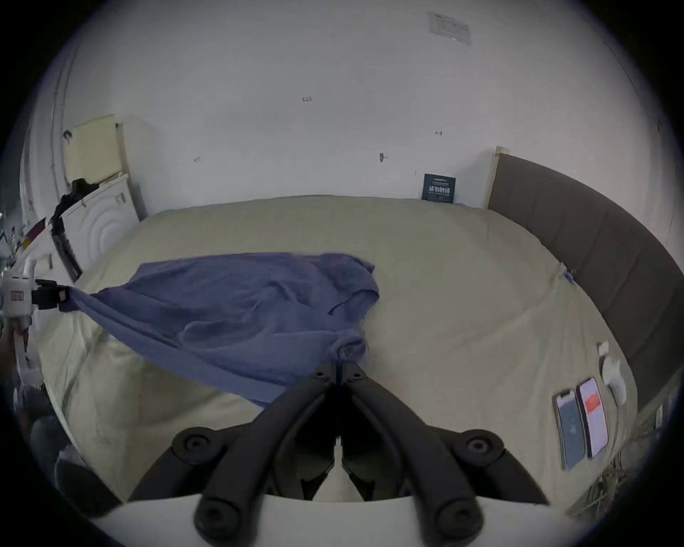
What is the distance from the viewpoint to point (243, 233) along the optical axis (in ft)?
1.865

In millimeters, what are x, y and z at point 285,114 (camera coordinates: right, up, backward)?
(-255, 723, -714)

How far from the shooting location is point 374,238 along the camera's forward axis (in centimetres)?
53.3

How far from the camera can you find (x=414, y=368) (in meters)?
0.244

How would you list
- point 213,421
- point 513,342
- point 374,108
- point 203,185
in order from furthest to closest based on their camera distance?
point 203,185 > point 374,108 > point 513,342 > point 213,421

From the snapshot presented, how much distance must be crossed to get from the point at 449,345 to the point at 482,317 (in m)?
0.097

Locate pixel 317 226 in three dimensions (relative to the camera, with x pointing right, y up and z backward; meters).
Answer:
(-0.073, 0.144, -0.599)

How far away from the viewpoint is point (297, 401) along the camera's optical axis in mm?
69

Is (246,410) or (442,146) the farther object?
(442,146)

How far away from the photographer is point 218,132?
73.5 centimetres

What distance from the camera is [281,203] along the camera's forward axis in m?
0.826

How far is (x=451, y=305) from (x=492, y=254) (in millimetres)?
274

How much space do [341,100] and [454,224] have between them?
0.707 m

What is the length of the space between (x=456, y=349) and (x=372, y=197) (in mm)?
786

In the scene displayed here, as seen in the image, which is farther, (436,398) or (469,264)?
(469,264)

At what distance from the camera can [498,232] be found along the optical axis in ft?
1.864

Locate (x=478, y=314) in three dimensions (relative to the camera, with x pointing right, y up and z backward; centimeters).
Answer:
(24.5, -7.3, -30.5)

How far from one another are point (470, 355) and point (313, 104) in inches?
40.35

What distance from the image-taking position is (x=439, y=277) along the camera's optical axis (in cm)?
39.2

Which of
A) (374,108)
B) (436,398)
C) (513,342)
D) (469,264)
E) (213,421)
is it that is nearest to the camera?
(213,421)

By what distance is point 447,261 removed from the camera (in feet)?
1.434

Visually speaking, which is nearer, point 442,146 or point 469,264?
point 469,264

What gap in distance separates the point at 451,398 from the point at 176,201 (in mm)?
1528
